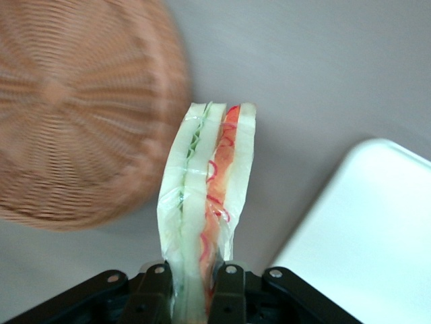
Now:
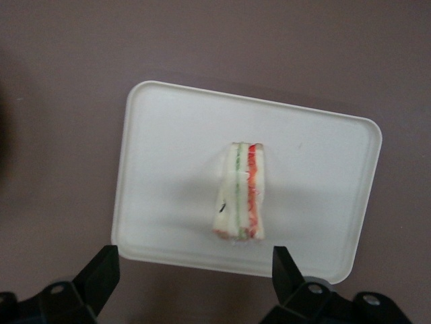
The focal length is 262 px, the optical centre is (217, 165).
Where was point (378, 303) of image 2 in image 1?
on the gripper
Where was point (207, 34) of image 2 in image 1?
out of view
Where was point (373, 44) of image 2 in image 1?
out of view
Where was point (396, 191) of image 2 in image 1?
out of view
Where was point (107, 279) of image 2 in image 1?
on the gripper
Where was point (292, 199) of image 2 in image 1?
out of view
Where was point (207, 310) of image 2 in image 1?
out of view
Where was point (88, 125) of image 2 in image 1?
[286, 165]
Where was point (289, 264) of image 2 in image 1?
on the gripper
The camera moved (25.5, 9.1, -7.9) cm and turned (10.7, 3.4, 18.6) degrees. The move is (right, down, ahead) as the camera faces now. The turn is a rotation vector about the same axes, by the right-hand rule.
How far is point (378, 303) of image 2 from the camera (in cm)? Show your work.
Same point in image 1: it moves with the camera, so can't triangulate
Estimated depth ≈ 9.3 cm
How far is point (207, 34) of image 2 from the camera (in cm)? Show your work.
Same point in image 1: out of view, so can't triangulate
Estimated depth ≈ 37.0 cm
